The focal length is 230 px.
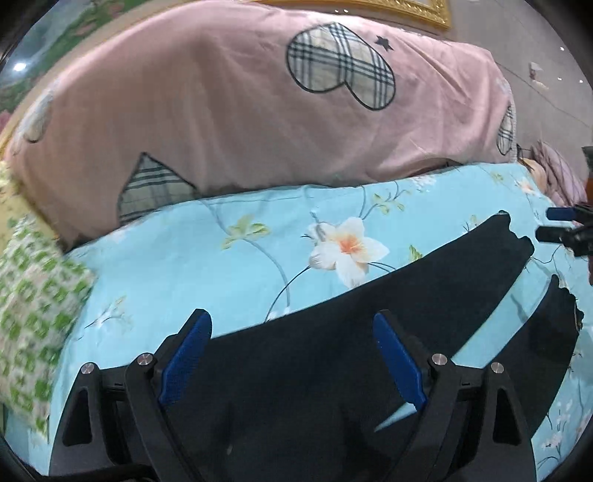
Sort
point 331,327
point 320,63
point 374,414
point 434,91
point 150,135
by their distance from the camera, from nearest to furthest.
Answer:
point 374,414, point 331,327, point 150,135, point 320,63, point 434,91

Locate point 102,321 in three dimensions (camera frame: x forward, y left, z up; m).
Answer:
(0.255, 0.302, -0.115)

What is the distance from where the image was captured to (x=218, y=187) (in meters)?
0.370

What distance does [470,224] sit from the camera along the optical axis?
30.6 cm

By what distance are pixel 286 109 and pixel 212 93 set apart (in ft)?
0.431

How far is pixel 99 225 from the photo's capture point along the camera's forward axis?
338 millimetres

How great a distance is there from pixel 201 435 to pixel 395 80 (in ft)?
2.217

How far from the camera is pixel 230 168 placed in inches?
14.26

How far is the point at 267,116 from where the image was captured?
34.1cm

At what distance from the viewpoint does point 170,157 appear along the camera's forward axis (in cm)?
30.9

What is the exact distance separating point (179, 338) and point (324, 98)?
42.9 cm

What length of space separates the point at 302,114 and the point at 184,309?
36.5 cm

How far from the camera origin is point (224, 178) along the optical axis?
14.42 inches

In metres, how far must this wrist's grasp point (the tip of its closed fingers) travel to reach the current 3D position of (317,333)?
0.124

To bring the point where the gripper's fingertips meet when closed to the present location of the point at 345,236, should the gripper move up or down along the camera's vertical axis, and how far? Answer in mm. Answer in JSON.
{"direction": "up", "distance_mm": 52}

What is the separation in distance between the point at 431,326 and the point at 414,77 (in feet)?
1.750

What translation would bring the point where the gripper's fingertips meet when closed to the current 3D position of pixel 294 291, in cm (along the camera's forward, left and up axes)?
(14.5, -0.3, -1.7)

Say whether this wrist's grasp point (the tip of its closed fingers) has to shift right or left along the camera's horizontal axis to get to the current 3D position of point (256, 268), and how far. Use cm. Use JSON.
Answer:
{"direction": "left", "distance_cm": 4.7}

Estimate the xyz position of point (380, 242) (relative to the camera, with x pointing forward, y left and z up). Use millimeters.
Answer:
(304, -123, 9)

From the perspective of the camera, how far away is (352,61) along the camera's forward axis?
0.329 m

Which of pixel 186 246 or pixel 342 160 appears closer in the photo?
pixel 186 246

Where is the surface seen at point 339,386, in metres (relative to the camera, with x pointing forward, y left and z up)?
(0.192, -0.046, -0.135)

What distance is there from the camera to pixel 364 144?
414 millimetres

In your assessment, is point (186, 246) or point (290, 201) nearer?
point (186, 246)

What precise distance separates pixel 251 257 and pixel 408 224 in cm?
24.0

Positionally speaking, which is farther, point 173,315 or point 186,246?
point 186,246

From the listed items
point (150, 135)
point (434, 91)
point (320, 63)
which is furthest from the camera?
point (434, 91)
